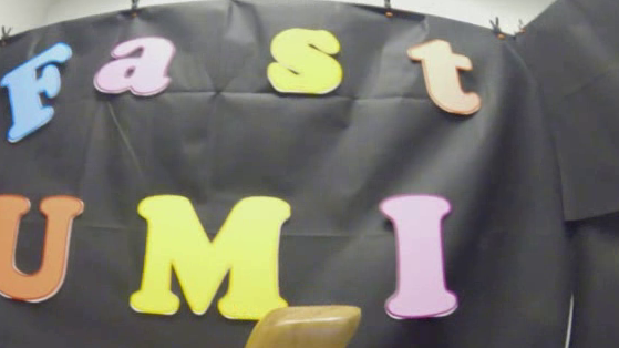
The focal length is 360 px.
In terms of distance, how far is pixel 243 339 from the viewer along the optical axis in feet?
2.206

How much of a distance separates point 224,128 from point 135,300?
1.694 feet

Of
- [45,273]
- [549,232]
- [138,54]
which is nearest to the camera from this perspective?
[45,273]

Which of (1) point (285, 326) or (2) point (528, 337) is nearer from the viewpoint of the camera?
(1) point (285, 326)

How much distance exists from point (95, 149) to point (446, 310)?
977 millimetres

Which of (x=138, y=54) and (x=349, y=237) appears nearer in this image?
(x=349, y=237)

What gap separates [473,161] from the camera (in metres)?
0.857

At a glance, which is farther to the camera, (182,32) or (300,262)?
(182,32)

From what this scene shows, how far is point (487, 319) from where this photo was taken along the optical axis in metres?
0.716

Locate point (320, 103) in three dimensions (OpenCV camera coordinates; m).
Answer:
(0.032, -0.208, 0.913)

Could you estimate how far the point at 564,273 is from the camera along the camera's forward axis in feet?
2.416

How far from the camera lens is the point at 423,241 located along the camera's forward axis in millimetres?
782

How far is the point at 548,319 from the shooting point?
27.44 inches

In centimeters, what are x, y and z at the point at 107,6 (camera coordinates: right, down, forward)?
(-86.2, -93.8, 128.8)

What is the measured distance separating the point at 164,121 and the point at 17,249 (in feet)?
1.793

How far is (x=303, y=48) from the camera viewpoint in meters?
0.995

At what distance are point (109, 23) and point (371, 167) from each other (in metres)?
0.990

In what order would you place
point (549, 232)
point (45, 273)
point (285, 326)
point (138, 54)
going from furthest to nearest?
point (138, 54)
point (549, 232)
point (45, 273)
point (285, 326)

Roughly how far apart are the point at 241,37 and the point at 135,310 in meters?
0.893

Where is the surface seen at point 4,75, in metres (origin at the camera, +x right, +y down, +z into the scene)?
(-0.982, -0.447, 0.835)

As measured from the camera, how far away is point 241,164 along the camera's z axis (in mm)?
841

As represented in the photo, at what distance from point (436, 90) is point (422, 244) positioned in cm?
49.8

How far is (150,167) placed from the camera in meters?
0.821
